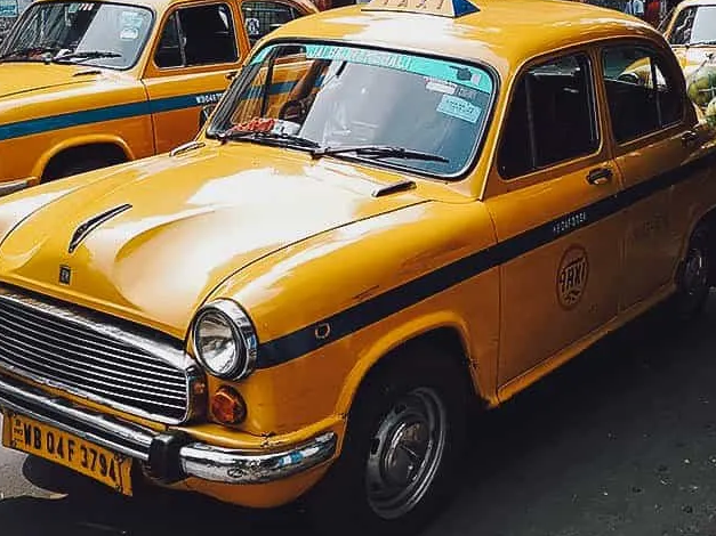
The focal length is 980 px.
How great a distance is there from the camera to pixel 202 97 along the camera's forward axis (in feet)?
23.7

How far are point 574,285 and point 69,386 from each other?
213cm

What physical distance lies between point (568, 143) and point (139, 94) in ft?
11.8

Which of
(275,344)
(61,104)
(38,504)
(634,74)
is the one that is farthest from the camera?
(61,104)

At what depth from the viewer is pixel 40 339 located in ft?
11.8

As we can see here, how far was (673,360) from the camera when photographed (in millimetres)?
5393

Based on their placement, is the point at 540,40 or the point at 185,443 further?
the point at 540,40

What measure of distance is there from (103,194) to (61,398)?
887mm

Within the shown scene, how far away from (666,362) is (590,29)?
1.94 meters

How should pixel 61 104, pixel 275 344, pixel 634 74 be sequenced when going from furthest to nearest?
pixel 61 104 > pixel 634 74 > pixel 275 344

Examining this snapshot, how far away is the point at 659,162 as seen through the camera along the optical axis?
191 inches

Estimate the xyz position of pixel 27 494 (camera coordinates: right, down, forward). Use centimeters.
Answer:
(-131, 90, 419)

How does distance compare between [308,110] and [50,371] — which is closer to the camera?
[50,371]

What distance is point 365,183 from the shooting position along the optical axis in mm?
3949

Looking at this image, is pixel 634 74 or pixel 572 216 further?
pixel 634 74

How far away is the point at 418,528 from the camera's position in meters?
3.79

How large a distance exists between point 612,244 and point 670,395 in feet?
3.22

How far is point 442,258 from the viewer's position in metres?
3.59

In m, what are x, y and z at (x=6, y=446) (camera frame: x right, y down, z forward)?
(-1.28, 0.65, 3.84)

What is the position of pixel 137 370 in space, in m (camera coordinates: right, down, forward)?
(-0.71, 0.33, 3.31)

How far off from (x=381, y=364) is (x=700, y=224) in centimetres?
278

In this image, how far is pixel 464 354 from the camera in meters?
3.79

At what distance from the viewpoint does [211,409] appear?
319 centimetres
